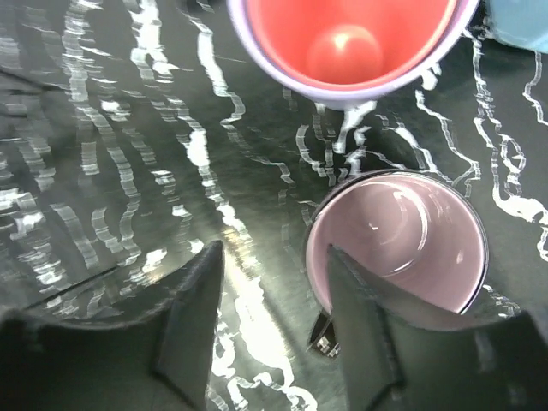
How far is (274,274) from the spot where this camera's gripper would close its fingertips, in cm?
12.7

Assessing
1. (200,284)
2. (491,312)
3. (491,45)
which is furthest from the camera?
(491,312)

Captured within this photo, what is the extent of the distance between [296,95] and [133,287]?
216 mm

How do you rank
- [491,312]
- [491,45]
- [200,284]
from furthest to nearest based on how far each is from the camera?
[491,312] → [491,45] → [200,284]

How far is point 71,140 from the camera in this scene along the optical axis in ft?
0.947

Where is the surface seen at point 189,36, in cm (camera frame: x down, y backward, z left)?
(-13.4, -25.7, 6.8)

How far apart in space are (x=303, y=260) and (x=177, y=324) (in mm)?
193

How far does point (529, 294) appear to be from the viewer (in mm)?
238

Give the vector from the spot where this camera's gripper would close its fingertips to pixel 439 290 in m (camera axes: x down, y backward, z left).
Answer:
(0.028, -0.042, -0.095)

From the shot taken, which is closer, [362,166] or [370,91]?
[370,91]

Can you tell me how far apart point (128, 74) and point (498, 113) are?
0.279m

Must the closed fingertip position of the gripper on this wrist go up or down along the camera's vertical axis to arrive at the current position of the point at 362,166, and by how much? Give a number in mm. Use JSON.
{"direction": "up", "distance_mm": 51}

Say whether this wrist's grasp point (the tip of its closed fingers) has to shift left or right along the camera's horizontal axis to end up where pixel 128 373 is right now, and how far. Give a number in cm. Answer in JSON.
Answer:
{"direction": "left", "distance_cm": 2.4}

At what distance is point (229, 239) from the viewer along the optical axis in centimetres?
27.4

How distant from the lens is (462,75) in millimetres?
226

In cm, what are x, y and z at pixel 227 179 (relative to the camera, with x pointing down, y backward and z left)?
(-2.4, -26.8, 4.0)

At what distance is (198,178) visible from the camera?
0.892 feet

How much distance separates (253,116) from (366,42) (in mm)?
95

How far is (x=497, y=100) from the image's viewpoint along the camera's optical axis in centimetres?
22.5

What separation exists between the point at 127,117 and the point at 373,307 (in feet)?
0.870

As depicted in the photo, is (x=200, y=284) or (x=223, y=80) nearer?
(x=200, y=284)

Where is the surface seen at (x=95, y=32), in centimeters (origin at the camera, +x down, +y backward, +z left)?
(-14.5, -27.1, 14.9)

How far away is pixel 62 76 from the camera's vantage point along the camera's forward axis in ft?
0.925

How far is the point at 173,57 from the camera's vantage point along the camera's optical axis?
262mm

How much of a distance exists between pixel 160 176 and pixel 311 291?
0.155 meters

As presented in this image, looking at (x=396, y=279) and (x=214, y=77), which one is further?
(x=214, y=77)

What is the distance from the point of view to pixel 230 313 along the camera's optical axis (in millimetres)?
284
